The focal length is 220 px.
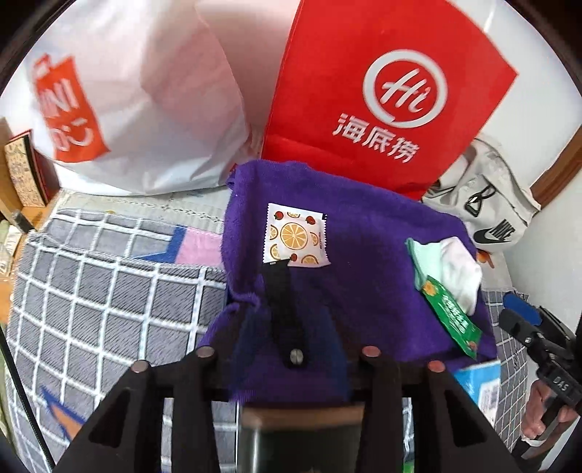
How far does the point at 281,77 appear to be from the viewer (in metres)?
0.154

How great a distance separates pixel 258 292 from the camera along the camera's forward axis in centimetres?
17.8

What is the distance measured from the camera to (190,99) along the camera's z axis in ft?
0.391

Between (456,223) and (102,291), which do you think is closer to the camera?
(102,291)

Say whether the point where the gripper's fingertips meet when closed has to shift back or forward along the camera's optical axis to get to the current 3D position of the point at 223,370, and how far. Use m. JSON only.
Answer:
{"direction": "back", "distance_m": 0.059}

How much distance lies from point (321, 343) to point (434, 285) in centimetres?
16.0

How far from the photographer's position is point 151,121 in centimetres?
10.8

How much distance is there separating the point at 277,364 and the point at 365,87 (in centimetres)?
24.4

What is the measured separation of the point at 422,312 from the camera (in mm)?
218

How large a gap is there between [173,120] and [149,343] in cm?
16.8

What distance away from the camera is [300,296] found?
0.190 metres

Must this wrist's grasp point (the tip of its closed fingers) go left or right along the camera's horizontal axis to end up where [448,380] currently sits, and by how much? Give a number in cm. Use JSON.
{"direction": "right", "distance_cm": 5.8}

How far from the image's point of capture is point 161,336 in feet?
0.484

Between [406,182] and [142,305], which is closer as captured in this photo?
[142,305]

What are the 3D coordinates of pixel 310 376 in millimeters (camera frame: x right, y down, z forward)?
(18, 96, 155)

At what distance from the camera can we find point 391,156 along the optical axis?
0.213m

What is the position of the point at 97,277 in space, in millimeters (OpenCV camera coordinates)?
(-173, 22, 148)

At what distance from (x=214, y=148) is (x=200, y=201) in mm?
57

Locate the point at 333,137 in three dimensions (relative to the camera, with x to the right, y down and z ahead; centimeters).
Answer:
(4.7, -11.9, 20.4)

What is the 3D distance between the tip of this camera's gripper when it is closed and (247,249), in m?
0.066

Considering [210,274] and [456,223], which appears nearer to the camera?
[210,274]

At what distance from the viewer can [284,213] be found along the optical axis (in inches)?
8.71

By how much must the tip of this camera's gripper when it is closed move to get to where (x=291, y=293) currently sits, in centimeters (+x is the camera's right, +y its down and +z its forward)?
(0.3, -0.1, 5.9)

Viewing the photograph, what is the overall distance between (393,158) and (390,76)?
9.8cm

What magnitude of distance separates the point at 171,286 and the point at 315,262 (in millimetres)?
131

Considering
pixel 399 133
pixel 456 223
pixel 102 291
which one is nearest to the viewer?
pixel 102 291

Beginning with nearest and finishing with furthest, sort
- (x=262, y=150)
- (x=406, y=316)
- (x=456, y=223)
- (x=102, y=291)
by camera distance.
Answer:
(x=102, y=291) → (x=406, y=316) → (x=262, y=150) → (x=456, y=223)
